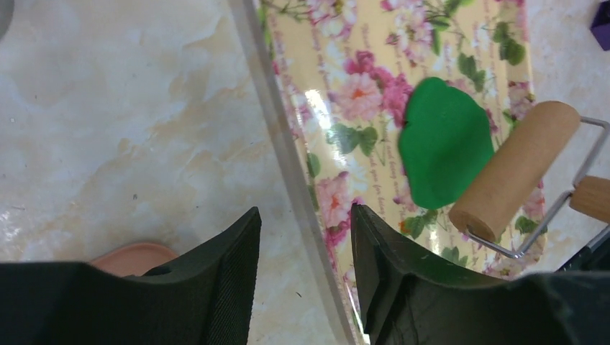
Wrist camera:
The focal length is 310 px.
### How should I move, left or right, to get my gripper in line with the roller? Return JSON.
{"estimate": "right"}

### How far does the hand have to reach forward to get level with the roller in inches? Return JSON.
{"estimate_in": 0.7}

